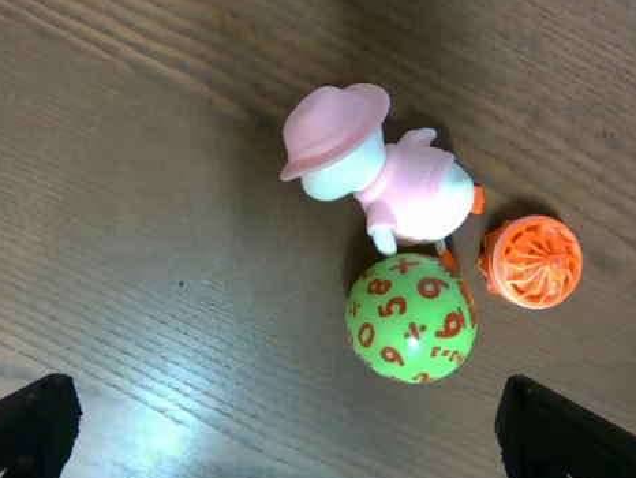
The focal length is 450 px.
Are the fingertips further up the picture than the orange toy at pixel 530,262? No.
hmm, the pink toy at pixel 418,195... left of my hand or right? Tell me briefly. Right, that's it.
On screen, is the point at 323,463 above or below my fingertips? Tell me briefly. In the photo, the point at 323,463 is below the fingertips.
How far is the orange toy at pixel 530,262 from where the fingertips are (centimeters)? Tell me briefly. approx 20.5 centimetres
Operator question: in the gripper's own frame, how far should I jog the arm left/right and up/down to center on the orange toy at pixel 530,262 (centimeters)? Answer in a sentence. Go 13.9 centimetres right and 4.5 centimetres down.
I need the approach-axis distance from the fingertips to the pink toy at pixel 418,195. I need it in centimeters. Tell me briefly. Approximately 13.9 centimetres.
